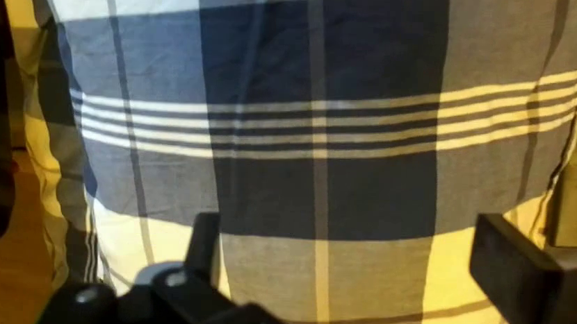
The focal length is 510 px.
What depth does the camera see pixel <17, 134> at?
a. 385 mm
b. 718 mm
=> b. 718 mm
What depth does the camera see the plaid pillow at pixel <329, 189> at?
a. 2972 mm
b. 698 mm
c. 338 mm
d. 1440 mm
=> c. 338 mm
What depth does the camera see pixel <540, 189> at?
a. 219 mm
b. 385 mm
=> b. 385 mm
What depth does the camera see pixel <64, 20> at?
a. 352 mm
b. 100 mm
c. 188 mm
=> a. 352 mm
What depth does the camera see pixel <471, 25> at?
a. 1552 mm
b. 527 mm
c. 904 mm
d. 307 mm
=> d. 307 mm
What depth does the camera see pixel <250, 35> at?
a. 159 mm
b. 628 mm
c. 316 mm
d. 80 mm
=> c. 316 mm
